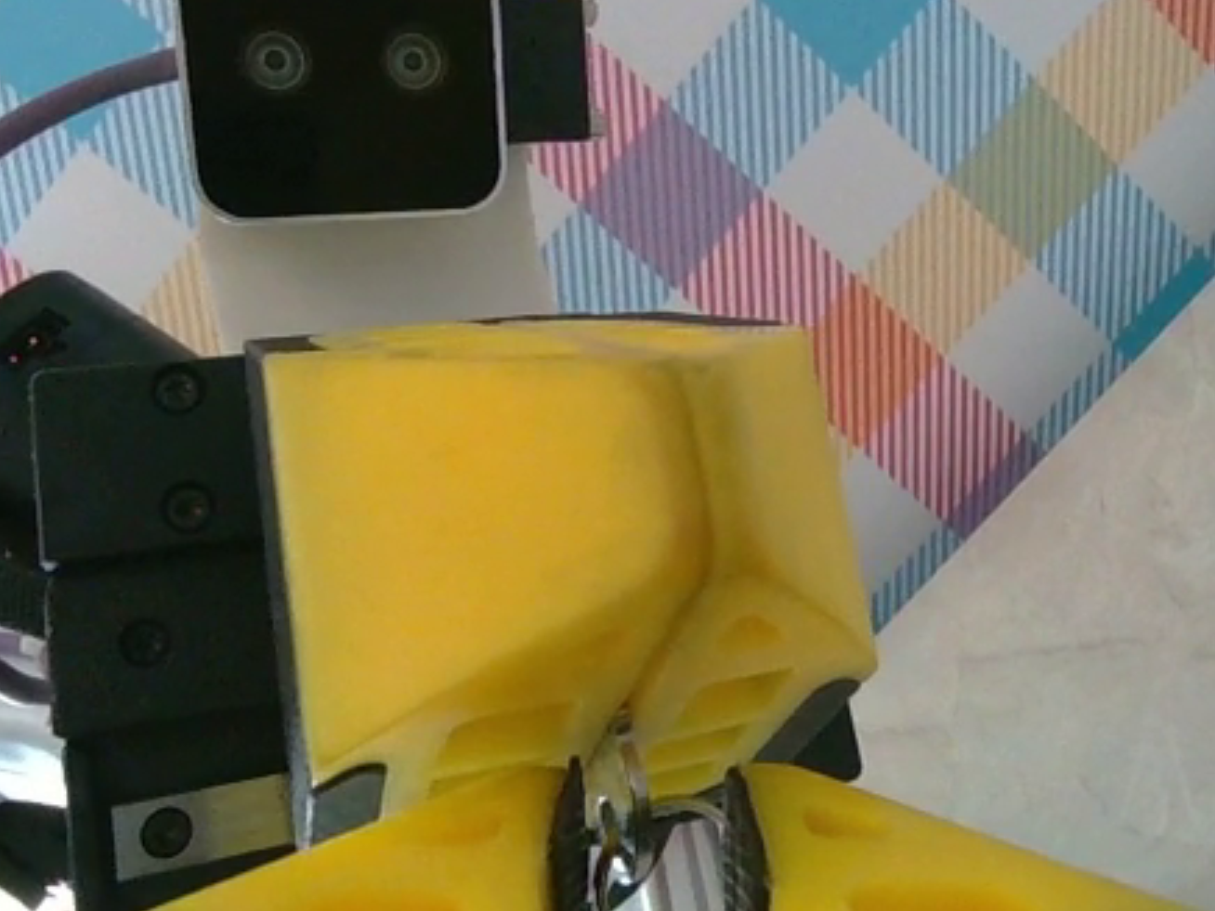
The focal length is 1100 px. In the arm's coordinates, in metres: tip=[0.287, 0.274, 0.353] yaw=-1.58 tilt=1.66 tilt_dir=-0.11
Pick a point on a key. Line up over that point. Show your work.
Key: pixel (622, 806)
Where the gripper would land: (651, 820)
Error right in the image ≈ -0.004 m
Error up in the image ≈ 0.005 m
Image right, in the arm's axes = (cos(yaw), sin(yaw)) = (cos(-1.58), sin(-1.58)) = (-0.009, -1.000)
Image up, in the arm's axes = (-sin(yaw), cos(yaw)) = (1.000, -0.009)
Move = error right × image right + error up × image up = -0.004 × (-0.009, -1.000) + 0.005 × (1.000, -0.009) = (0.005, 0.004) m
Goal = tip + move = (0.287, 0.274) + (0.005, 0.004) = (0.292, 0.278) m
Length of the move = √(0.005² + 0.004²) = 0.006 m
Lined up before moving (within 0.02 m)? 0.006 < 0.02, so yes
